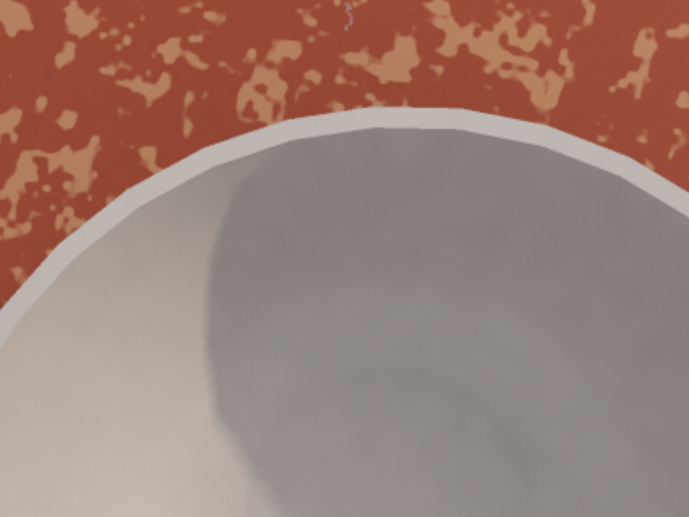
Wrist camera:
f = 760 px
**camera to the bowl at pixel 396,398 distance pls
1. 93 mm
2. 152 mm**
2.

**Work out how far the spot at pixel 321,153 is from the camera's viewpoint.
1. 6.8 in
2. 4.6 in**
2.

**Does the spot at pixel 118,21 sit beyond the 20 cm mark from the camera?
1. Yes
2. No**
2.

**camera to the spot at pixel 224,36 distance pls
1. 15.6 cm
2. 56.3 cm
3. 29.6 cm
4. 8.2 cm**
1.

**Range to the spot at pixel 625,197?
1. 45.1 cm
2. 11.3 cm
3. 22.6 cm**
2.

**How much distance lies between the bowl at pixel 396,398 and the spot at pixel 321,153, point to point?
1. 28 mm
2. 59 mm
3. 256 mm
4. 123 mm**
2.

